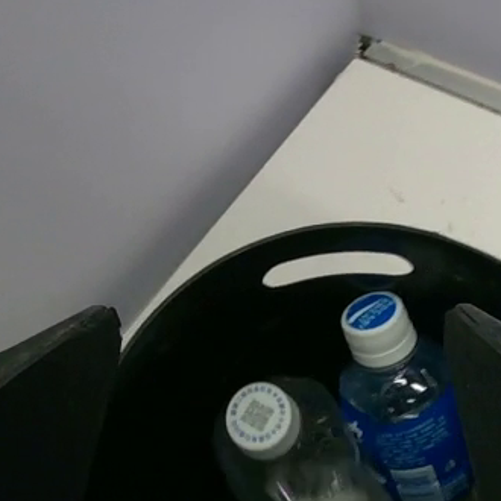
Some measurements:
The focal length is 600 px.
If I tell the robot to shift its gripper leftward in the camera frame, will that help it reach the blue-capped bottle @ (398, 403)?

no

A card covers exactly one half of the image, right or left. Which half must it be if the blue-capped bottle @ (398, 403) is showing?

left

